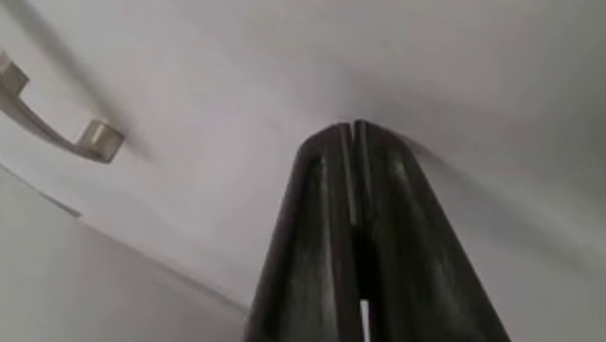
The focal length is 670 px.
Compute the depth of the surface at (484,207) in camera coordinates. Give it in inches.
7.9 inches.
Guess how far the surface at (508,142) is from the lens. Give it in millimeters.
166 millimeters.
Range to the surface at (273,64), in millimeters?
188 millimeters.
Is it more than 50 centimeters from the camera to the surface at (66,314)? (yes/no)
Yes.
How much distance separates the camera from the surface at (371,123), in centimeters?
18.5 centimeters.
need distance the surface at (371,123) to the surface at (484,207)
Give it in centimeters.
4.6 centimeters.
